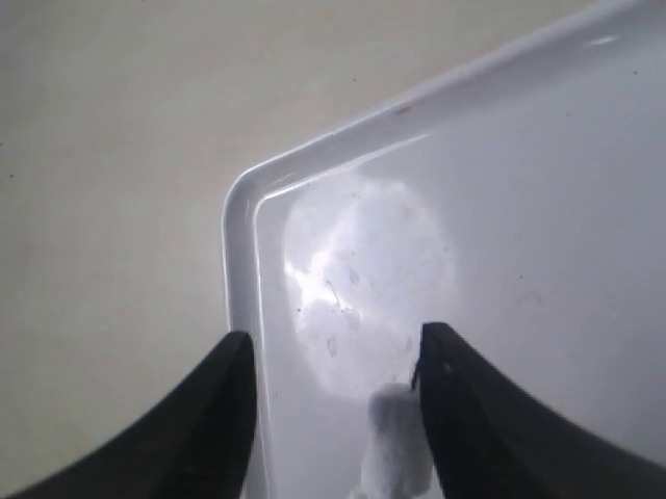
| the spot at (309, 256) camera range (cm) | 26.2 |
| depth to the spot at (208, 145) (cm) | 32.8 |
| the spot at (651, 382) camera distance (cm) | 16.3 |
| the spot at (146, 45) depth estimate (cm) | 39.2 |
